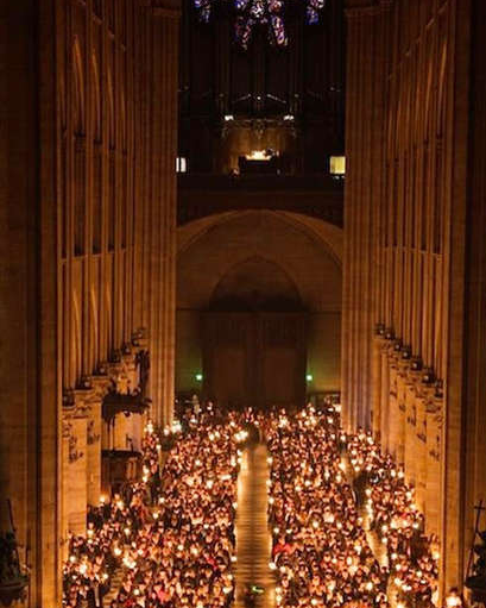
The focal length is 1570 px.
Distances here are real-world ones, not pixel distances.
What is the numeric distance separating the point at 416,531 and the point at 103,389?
8.76 meters

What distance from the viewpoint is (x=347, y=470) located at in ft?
153

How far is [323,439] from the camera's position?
169 feet

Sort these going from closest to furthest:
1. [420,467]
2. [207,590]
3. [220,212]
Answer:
[207,590]
[420,467]
[220,212]

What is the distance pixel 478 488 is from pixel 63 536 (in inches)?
321

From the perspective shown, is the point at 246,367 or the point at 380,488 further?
the point at 246,367

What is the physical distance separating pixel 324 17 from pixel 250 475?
66.6 feet

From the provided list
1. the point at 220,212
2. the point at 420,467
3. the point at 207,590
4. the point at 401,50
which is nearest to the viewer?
the point at 207,590

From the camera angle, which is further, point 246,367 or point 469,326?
point 246,367

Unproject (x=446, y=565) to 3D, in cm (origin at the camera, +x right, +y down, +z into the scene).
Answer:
(409, 526, 3148)

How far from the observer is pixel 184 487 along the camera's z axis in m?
43.0

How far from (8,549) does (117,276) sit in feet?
73.5

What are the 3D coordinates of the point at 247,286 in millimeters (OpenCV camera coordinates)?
(188, -704, 62182)

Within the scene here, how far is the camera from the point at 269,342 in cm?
6208

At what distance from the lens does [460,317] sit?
3208cm

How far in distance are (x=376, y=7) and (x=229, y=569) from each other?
26.3m

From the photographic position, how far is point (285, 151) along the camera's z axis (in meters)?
60.6

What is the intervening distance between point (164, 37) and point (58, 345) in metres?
26.2

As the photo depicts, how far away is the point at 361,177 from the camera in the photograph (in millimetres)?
55016

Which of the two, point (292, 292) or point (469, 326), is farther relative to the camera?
point (292, 292)

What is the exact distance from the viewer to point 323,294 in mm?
62280

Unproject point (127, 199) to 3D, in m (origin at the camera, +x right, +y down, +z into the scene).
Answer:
(-3.53, -3.20, 48.18)

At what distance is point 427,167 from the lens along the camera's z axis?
135 ft
